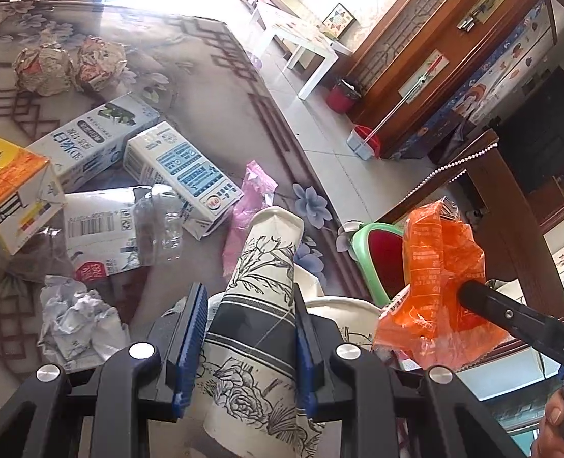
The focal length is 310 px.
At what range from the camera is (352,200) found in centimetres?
182.8

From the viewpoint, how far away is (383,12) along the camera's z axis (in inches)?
81.09

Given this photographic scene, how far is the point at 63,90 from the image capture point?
0.27 m

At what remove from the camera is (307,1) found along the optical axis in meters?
2.65

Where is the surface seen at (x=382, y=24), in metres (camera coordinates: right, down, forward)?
(0.860, -1.608, 2.029)

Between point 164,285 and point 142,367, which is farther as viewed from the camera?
point 164,285

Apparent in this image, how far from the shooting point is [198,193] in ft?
0.85

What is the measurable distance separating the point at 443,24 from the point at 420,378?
8.031 feet

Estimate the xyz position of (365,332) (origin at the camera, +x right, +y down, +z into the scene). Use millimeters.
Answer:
(35, 42, 120)

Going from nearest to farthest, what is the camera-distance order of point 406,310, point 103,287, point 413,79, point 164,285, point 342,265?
point 406,310 < point 103,287 < point 164,285 < point 342,265 < point 413,79

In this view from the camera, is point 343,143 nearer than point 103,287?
No

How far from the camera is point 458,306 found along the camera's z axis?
0.561 feet

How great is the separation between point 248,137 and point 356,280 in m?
0.23

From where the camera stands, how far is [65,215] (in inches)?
6.75

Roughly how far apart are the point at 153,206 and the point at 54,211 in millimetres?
69

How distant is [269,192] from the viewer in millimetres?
333

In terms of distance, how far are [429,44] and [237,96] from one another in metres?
2.12

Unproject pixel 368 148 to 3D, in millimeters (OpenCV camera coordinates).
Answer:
(622, -559, 2114)

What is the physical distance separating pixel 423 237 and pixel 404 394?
0.408ft

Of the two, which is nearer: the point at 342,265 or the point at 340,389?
the point at 340,389

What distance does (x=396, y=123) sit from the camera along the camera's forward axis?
2147mm

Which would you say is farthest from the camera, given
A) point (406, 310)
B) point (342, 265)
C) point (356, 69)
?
point (356, 69)

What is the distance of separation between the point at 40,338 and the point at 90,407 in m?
0.13
